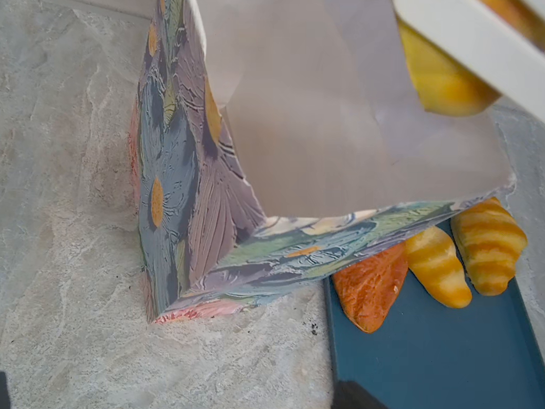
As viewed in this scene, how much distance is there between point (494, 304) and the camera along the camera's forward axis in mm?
547

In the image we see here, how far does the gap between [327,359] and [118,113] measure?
0.35 m

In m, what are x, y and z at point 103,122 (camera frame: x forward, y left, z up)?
(0.387, 0.204, 0.092)

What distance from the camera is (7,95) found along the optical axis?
0.34 m

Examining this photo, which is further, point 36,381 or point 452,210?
point 36,381

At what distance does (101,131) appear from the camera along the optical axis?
38.1 centimetres

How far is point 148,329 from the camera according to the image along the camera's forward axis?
32.8cm

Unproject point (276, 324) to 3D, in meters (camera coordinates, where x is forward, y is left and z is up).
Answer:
(0.396, 0.001, -0.119)

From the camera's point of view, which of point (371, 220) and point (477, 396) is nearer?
point (371, 220)

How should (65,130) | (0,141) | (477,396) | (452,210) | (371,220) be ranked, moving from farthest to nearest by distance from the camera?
(477,396) > (65,130) > (0,141) > (452,210) > (371,220)

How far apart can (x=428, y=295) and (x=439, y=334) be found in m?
0.04

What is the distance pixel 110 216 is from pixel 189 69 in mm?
247

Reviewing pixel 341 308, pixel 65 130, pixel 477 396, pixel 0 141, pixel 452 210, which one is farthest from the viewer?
pixel 477 396

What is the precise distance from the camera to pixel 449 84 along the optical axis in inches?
5.32

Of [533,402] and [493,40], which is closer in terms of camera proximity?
[493,40]

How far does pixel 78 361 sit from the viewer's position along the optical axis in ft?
0.94

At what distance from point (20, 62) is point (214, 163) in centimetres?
38.8

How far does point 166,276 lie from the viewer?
0.771ft

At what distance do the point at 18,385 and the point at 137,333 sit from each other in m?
0.11

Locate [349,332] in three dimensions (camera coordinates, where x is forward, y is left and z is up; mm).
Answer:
(431, -76, -130)

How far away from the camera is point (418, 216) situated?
0.590 feet

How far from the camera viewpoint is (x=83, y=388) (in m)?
0.28

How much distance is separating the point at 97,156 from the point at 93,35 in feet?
0.60
